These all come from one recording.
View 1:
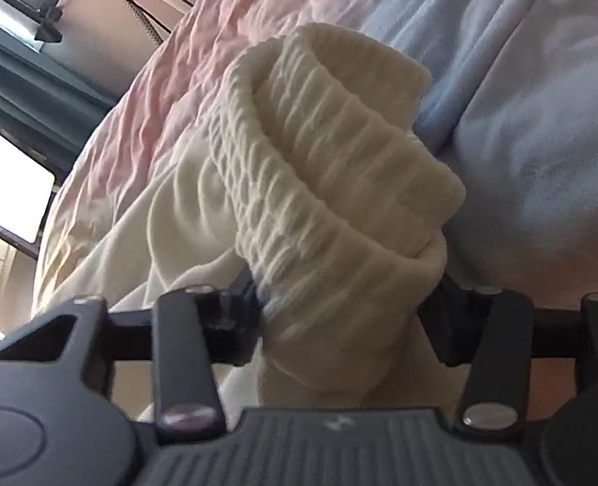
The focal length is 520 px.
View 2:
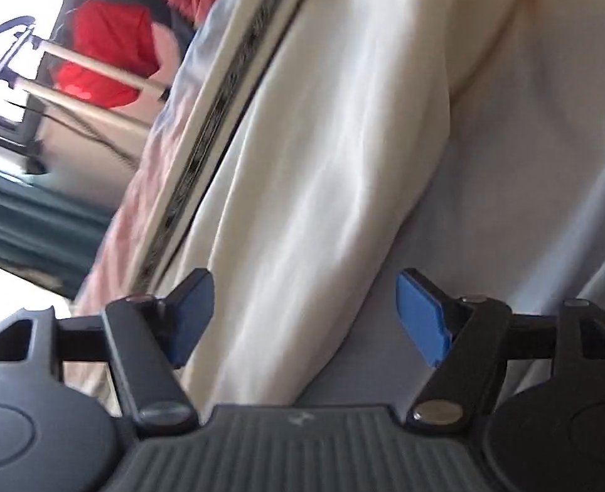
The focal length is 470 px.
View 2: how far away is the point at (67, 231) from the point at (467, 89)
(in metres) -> 1.85 metres
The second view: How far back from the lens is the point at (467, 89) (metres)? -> 0.18 metres
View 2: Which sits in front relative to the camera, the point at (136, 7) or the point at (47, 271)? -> the point at (136, 7)
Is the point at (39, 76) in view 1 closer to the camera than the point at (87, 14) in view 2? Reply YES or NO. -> NO
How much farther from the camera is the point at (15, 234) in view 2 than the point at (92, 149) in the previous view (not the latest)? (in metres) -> 0.97 metres
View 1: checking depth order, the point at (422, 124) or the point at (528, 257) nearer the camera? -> the point at (528, 257)
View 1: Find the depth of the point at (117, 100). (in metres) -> 1.82 metres
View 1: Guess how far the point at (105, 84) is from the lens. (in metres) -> 1.82 metres
